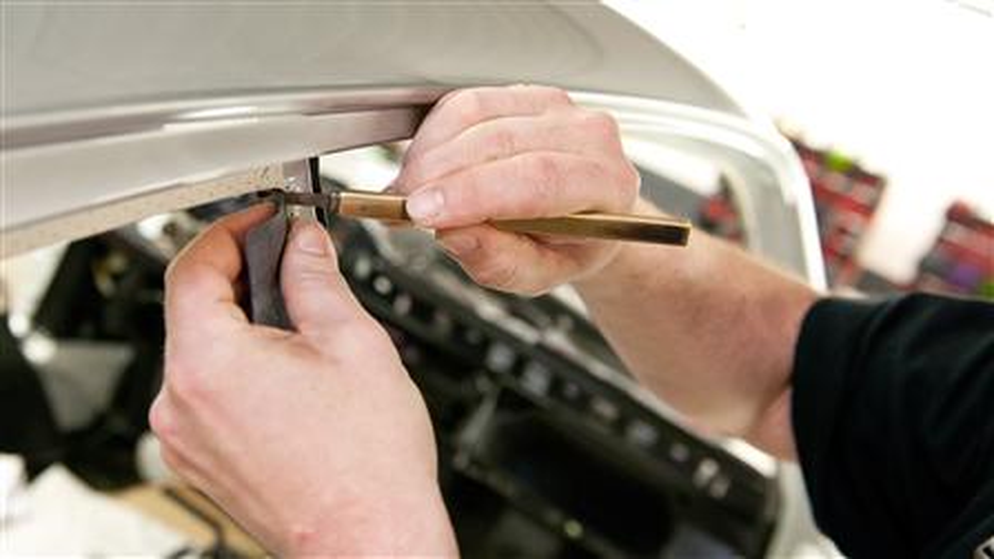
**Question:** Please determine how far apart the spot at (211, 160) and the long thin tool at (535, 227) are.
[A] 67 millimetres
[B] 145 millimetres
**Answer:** B

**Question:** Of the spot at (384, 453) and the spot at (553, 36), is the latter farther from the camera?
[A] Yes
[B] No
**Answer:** A

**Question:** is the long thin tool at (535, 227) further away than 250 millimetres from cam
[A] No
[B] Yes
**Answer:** B

